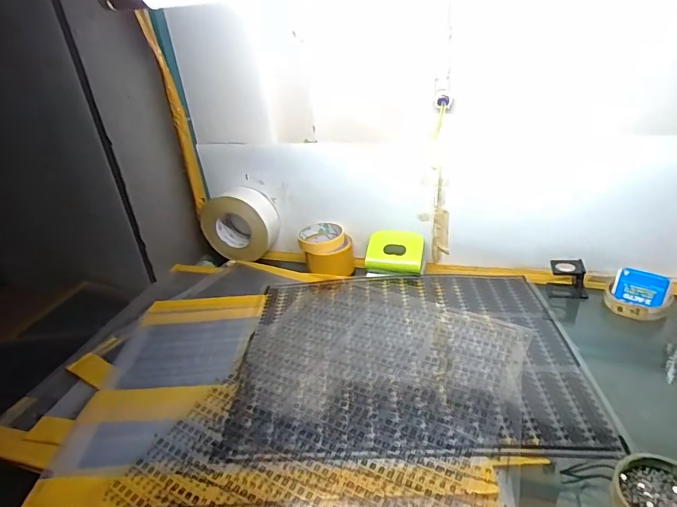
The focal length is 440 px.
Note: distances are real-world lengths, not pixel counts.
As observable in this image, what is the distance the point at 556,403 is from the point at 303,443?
0.298m

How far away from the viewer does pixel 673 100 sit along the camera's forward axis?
0.760 m

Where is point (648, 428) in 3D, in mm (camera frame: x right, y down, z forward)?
(484, 275, 696)

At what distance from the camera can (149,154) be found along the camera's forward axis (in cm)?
105.3

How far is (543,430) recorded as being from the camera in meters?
0.487

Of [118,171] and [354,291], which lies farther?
[118,171]

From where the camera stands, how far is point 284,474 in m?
0.466

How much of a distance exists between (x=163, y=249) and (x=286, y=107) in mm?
543

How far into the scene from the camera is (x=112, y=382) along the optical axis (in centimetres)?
62.5

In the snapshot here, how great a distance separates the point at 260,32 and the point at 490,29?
0.417 metres

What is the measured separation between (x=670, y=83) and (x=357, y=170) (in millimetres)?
570

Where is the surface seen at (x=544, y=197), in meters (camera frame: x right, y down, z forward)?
(0.399, -0.108, 0.860)

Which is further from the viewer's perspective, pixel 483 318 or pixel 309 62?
pixel 309 62

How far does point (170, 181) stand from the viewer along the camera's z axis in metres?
1.124

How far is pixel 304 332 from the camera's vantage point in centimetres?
67.8

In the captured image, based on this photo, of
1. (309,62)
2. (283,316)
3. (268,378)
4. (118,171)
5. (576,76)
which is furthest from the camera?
(118,171)

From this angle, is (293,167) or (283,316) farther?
(293,167)

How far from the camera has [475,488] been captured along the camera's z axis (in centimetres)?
43.1

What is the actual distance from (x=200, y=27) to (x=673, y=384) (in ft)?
3.334

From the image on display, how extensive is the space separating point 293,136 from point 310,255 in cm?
28.7

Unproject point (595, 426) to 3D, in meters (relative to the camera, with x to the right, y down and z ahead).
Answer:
(0.282, 0.191, 0.490)

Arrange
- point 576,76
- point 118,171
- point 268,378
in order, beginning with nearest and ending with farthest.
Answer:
point 268,378 < point 576,76 < point 118,171

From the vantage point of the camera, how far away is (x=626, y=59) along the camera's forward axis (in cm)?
76.8
